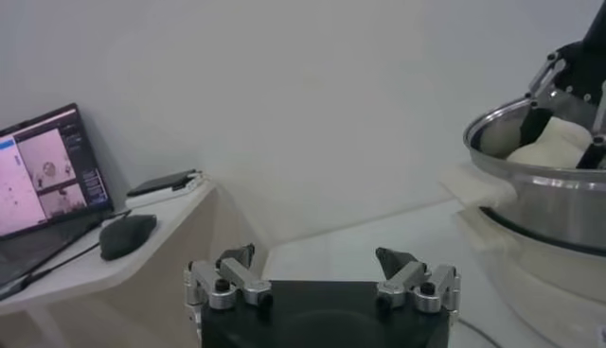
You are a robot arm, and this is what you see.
[request] Which is at less depth: pixel (459, 320) or the laptop at (43, 181)?
[reply] pixel (459, 320)
[request] What's the length of the vector from pixel (38, 131) to pixel (440, 165) (mm)?
[reply] 881
[request] Can you tell if pixel (386, 122) is more than 1000 mm away from the camera? Reply YES or NO.
[reply] NO
[request] Depth-wise, pixel (38, 131) or pixel (590, 189): which comes first?
[reply] pixel (590, 189)
[request] Pixel (175, 136) vs pixel (478, 99): is the first one nearer the camera? Reply YES or NO.
[reply] NO
[request] So how far away from us is pixel (440, 165) in this picture (mm)?
[reply] 645
